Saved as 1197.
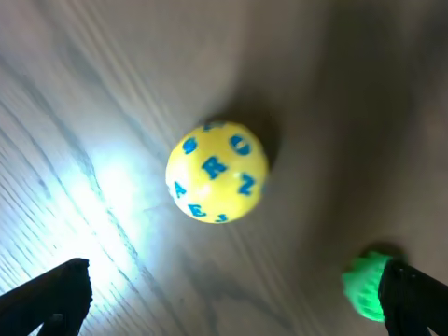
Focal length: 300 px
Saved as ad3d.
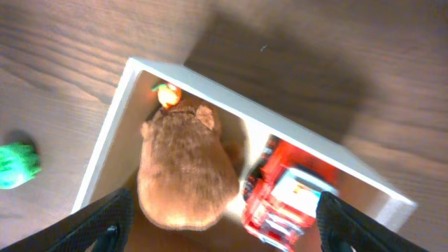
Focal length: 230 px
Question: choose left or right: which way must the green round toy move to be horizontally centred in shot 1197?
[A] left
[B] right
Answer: [A] left

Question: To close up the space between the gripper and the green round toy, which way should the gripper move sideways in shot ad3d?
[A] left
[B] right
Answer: [A] left

